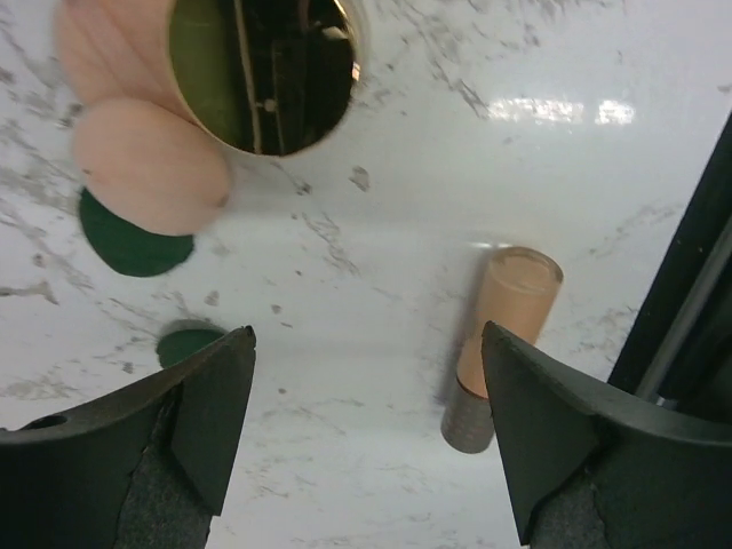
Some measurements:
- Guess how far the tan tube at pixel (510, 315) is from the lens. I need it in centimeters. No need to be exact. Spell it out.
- Nineteen centimetres
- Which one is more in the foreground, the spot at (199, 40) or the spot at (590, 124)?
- The spot at (199, 40)
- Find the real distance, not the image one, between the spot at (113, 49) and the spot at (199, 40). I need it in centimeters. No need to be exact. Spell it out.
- Six centimetres
